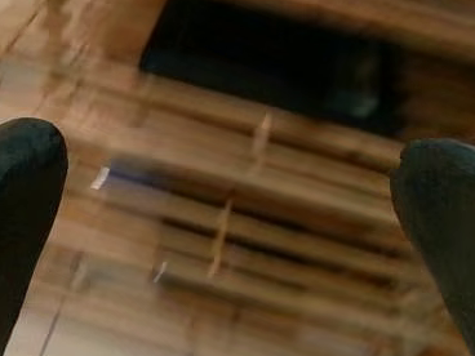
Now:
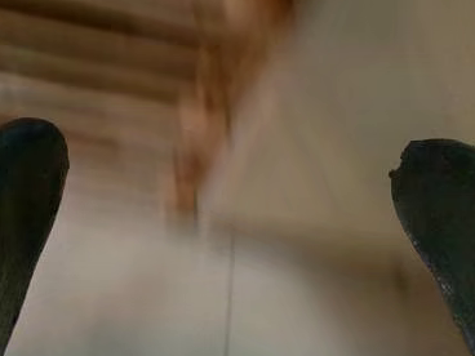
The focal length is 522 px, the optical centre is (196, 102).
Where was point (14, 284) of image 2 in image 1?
on the gripper
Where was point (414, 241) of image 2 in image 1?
on the gripper
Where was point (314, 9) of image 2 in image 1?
out of view
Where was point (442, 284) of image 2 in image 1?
on the gripper
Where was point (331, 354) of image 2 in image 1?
out of view
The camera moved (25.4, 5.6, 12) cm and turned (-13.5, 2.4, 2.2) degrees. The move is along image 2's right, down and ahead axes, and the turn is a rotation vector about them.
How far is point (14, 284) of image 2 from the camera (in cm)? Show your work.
Match in image 1: it moves with the camera, so can't triangulate
Estimated depth ≈ 7.7 cm
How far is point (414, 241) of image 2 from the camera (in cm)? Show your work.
Match in image 1: it moves with the camera, so can't triangulate
Estimated depth ≈ 9.7 cm
